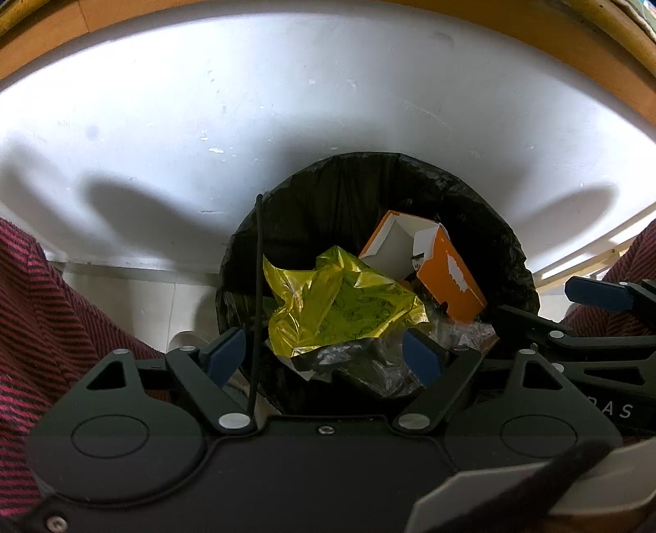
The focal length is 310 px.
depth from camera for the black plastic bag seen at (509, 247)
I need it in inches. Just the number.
10.8
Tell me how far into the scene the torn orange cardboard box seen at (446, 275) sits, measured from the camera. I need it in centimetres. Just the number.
28.3
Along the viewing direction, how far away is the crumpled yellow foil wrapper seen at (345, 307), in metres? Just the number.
0.273
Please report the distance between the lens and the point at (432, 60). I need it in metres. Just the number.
0.175
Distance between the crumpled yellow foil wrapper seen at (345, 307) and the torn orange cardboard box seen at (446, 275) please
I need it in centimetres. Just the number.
10.5
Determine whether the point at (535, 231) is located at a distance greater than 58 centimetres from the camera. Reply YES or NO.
NO.
